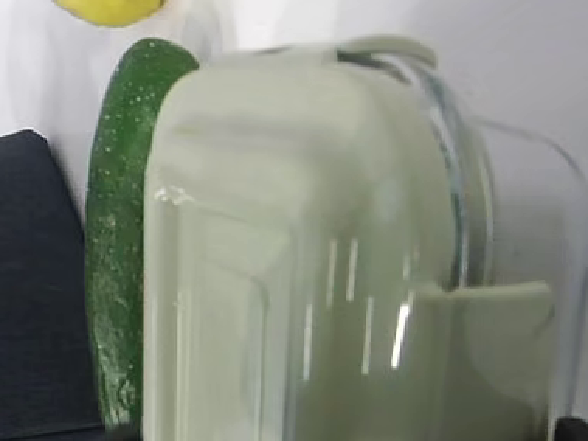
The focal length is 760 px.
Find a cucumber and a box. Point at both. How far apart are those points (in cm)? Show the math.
Cucumber: pixel (126, 202), depth ≈ 27.4 cm
Box: pixel (314, 280), depth ≈ 10.7 cm
Gap in the image plane ≈ 8.3 cm
Depth gap = 27.4 - 10.7 = 16.7 cm
Distance = √(gap in the image plane² + depth gap²) = √(8.3² + 16.7²) = 18.6 cm
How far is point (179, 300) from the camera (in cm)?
15.8
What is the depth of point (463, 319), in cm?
10.0
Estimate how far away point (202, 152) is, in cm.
13.9
